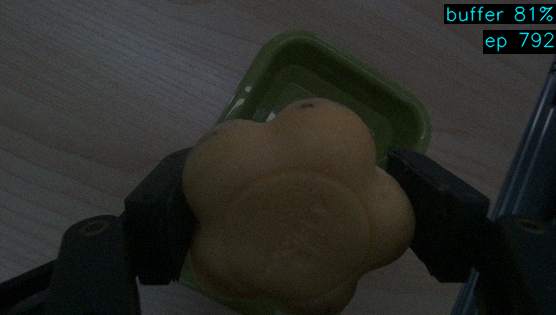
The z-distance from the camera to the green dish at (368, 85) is 14.1 cm.
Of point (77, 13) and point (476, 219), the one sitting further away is point (77, 13).
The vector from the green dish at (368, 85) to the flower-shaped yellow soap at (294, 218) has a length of 10.0 cm.
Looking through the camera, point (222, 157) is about 6.5 cm away.
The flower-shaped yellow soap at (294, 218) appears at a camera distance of 6.5 cm.
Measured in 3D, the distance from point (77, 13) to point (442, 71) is 21.6 cm.
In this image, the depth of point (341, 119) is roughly 6.4 cm.
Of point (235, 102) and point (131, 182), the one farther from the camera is point (131, 182).
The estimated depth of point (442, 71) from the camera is 17.9 cm.
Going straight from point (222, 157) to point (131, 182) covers 11.3 cm.
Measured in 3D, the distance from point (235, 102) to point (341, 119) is 7.3 cm.
